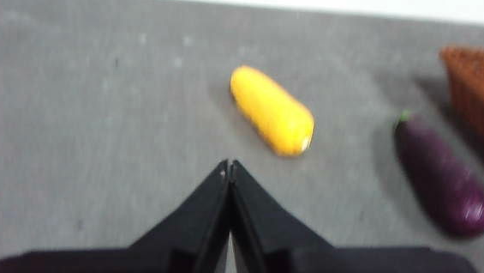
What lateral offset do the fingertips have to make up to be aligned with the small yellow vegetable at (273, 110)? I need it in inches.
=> 1.7 in right.
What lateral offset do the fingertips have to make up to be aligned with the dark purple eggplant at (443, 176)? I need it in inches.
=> 7.0 in right.
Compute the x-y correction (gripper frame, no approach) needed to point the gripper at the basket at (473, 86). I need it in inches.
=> 10.8 in right, then 2.9 in down.
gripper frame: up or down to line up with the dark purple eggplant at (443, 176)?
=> Down.
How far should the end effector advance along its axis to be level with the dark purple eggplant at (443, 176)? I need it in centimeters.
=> 16.8 cm.
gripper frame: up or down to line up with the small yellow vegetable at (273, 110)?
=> Down.
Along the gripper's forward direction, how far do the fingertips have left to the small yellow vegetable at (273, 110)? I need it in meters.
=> 0.231 m.
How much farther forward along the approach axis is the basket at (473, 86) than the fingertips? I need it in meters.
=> 0.301 m.
